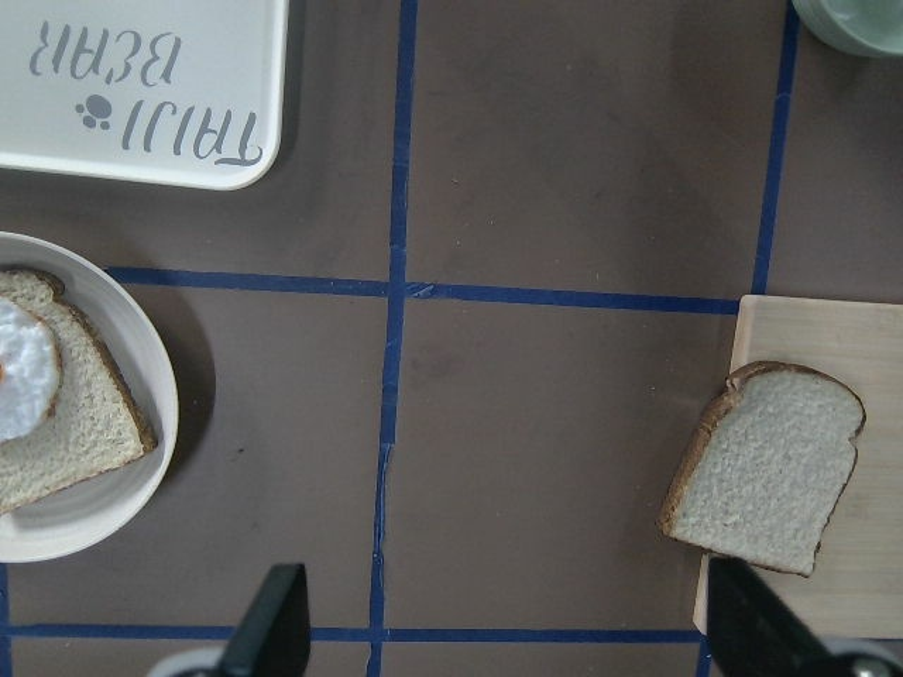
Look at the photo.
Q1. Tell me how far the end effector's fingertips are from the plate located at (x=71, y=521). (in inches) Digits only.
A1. 14.2

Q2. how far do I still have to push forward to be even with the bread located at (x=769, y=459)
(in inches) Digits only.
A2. 10.3

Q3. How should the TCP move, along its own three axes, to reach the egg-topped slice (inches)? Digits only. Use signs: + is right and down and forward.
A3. [-10.2, -1.1, 8.7]

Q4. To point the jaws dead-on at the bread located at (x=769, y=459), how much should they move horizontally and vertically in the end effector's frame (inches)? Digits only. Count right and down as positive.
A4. [7.6, 1.8]

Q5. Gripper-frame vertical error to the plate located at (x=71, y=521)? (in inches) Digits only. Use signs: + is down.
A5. 3.1

